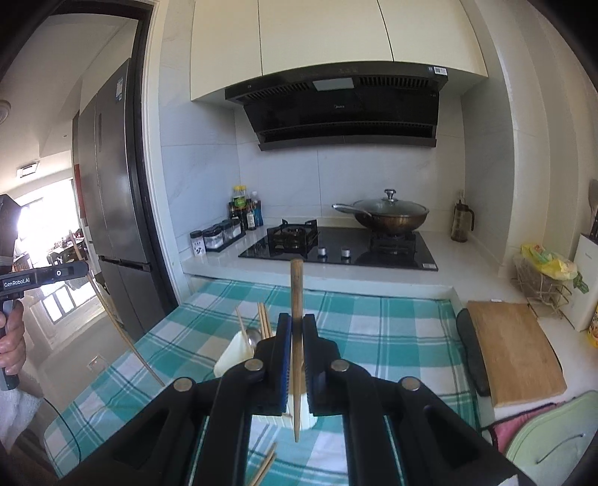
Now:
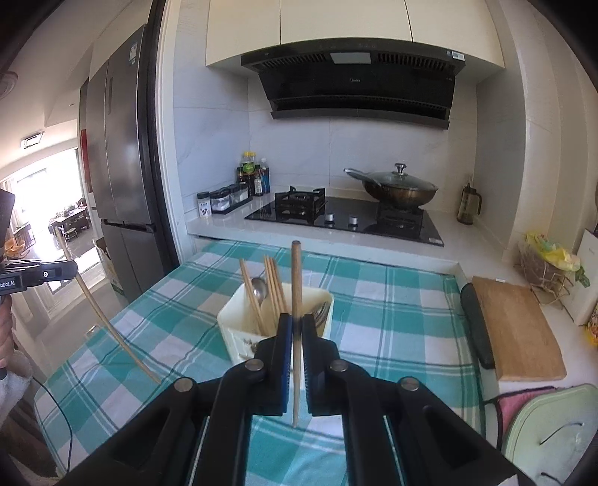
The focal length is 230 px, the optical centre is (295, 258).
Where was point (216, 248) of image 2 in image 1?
[212, 288]
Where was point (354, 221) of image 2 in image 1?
[347, 254]
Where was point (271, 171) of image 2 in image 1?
[263, 204]
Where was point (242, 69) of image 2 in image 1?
[226, 102]
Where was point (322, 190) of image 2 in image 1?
[314, 221]
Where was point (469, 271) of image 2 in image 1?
[464, 296]
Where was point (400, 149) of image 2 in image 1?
[389, 173]
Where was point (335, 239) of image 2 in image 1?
[328, 274]
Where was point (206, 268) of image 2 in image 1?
[202, 310]
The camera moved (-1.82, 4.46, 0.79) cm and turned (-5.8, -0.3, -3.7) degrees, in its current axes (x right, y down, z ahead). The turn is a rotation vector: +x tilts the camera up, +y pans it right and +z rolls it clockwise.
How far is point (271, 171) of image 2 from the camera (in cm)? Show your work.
Same point in image 1: (263, 204)
Lens distortion: small
Without the rotation = (263, 204) rotated by (5.8, 0.3, 3.7) degrees = (268, 177)
Parallax in y = 177 − 171 = 6 px, too small to triangulate
Depth by eye ≈ 125.4 cm
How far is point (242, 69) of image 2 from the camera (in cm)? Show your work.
Same point in image 1: (226, 102)
Lens distortion: too large to triangulate
Depth by eye ≈ 83.9 cm
